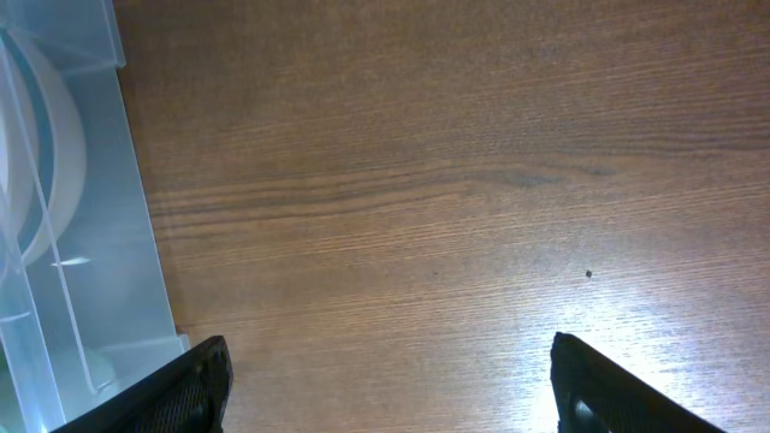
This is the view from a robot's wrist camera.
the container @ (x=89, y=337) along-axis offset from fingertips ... 6 inches
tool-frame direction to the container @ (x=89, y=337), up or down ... down
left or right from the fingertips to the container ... left
